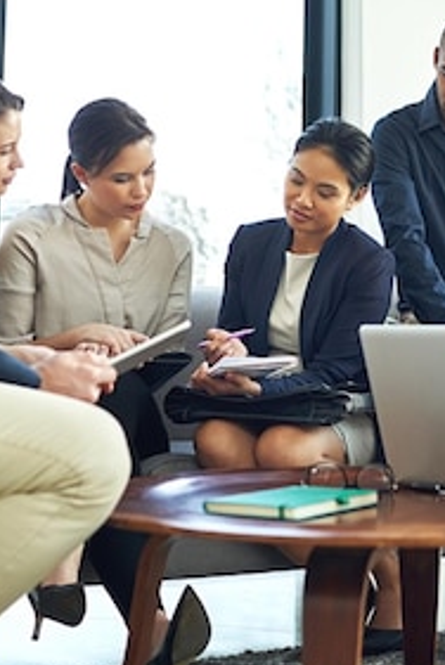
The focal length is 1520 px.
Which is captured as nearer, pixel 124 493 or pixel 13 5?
pixel 124 493

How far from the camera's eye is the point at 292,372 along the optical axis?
3.12 m

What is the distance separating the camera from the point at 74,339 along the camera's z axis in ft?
9.79

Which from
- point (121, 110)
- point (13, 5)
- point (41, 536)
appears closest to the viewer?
point (41, 536)

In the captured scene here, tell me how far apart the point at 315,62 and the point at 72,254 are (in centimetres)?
213

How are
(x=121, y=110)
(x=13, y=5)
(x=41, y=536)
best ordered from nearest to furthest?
(x=41, y=536)
(x=121, y=110)
(x=13, y=5)

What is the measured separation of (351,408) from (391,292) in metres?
0.29

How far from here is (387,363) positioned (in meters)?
2.20

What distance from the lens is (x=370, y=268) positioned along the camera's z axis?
3146mm

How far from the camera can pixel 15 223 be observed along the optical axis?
126 inches

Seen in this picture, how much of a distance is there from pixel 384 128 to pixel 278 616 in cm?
118

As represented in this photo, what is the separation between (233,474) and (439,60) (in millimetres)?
1474

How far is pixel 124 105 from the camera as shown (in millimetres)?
3140

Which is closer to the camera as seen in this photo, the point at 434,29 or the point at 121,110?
the point at 121,110

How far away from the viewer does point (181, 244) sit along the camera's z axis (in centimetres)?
330

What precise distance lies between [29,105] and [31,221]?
4.75ft

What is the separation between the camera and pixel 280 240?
3.29m

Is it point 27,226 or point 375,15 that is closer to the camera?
point 27,226

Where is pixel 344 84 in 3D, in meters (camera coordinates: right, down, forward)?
(0.41, -0.83, 5.01)

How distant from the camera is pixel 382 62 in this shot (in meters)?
4.95

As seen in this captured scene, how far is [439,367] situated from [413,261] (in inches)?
53.3

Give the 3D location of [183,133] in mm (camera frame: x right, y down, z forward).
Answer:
(-127, -639, 4859)

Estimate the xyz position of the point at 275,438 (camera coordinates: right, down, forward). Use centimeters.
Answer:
(10, 21, 297)
